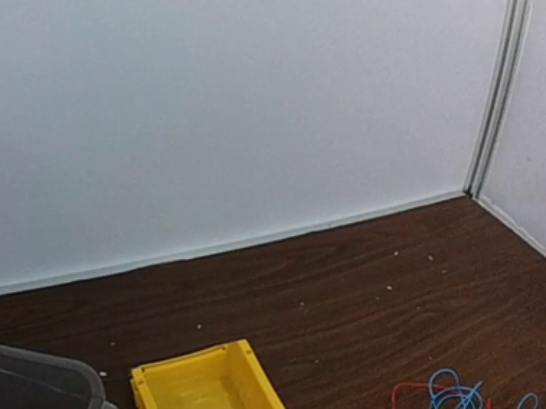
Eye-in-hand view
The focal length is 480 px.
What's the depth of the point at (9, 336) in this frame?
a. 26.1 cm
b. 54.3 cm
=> b
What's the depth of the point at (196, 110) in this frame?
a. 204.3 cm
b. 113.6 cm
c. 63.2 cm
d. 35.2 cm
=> c
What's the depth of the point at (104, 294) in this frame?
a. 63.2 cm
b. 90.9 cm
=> a
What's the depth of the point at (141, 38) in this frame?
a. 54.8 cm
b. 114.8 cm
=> a
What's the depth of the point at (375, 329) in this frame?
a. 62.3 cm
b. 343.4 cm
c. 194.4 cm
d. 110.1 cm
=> a
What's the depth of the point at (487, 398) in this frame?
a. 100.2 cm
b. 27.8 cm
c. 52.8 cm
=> c
